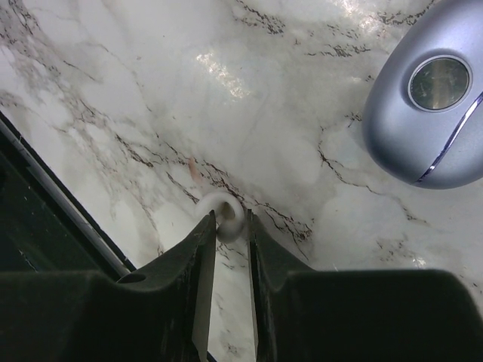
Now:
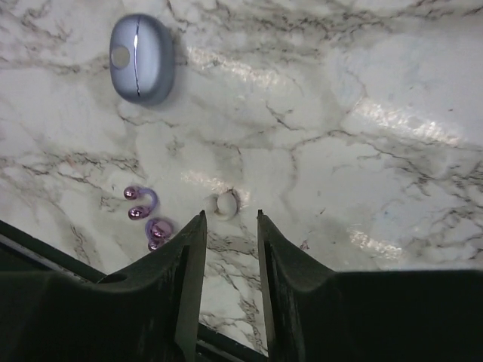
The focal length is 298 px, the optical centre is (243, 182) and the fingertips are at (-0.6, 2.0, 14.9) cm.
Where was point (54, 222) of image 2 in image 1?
[137, 229]
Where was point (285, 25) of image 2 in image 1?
out of view
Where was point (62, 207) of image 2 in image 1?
[155, 219]
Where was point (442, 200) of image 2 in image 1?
out of view
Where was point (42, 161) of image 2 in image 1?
[149, 146]
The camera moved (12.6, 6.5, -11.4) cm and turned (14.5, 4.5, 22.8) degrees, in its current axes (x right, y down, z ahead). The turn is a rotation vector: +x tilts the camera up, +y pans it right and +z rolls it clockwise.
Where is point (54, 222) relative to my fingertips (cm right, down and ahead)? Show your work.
Same point in image 1: (137, 229)
Lens distortion: small
Corrected for the turn = (137, 229) rotated by (-14.5, -4.5, -22.8) degrees = (145, 361)
Parallax in y = 361 - 222 = 139 px
Pixels from centre = 361 - 182 = 179 px
Depth = (focal length · move down - pixels from centre · move ahead) / parallax = (298 · 6.5 - 179 · (-11.4)) / 139 = (1937 - (-2040.6)) / 139 = 3977.6 / 139 = 28.6 cm
Right of the camera ≈ -18.4 cm
Down from the camera ≈ 3.9 cm
From the fingertips = (right, down, depth) - fingertips = (-18.4, 3.9, 28.6) - (-0.6, 2.0, 14.9) = (-17.8, 1.9, 13.7) cm
Would the fingertips close on that exact spot? no
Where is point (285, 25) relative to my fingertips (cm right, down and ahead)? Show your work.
Same point in image 1: out of view, so can't triangulate
Estimated depth ≈ 20.7 cm
Right of the camera ≈ 3.0 cm
Down from the camera ≈ -11.1 cm
From the fingertips = (right, down, depth) - fingertips = (3.0, -11.1, 20.7) - (-0.6, 2.0, 14.9) = (3.6, -13.1, 5.8) cm
Would the fingertips close on that exact spot? no
